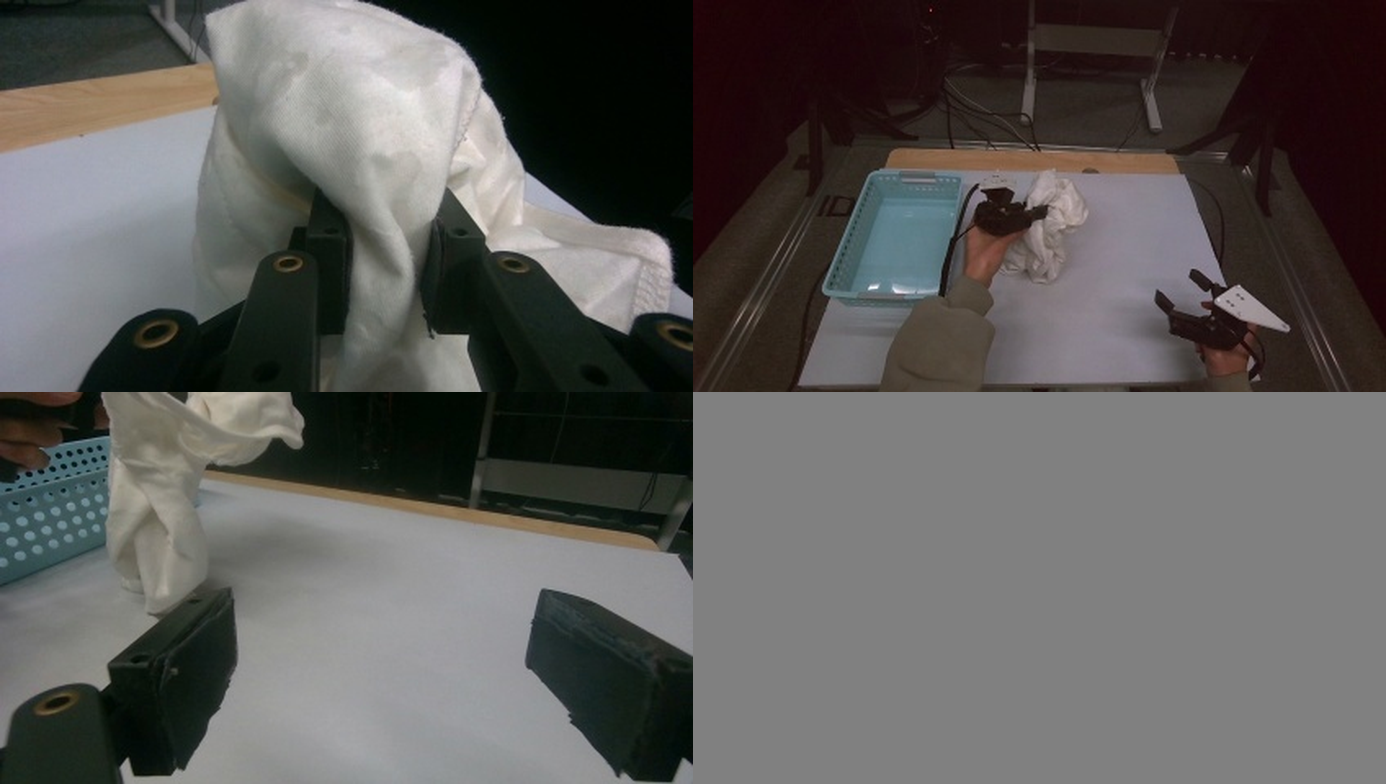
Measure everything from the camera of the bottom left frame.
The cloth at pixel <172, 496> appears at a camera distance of 26.0cm.
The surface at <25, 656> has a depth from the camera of 26.6cm.
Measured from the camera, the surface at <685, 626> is 26.5cm away.
